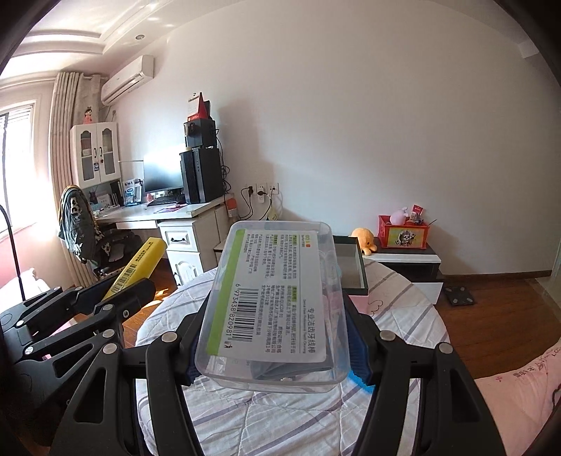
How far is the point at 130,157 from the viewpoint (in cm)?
183.7

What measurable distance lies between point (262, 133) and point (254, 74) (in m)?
0.510

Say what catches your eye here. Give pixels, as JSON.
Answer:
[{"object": "clear smooth plastic box", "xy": [276, 309]}]

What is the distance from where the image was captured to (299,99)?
128.0 centimetres

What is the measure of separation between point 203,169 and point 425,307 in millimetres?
1389

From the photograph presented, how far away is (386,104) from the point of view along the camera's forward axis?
1.130m

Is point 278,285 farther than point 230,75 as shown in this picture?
No

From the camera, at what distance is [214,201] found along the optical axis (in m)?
1.427

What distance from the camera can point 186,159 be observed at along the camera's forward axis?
127.0 cm

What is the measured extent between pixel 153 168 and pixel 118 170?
32.91 inches

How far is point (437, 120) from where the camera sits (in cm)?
104.5

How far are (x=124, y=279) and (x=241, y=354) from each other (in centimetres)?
11.6

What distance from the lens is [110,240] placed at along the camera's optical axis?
1.423m

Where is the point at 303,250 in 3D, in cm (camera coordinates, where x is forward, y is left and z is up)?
(10.8, -1.3, -0.5)

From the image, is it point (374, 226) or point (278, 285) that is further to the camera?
point (374, 226)

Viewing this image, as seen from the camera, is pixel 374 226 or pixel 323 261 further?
pixel 374 226

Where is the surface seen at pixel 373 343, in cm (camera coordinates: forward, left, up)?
(6.8, -3.6, -3.9)

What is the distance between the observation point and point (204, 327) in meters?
0.079
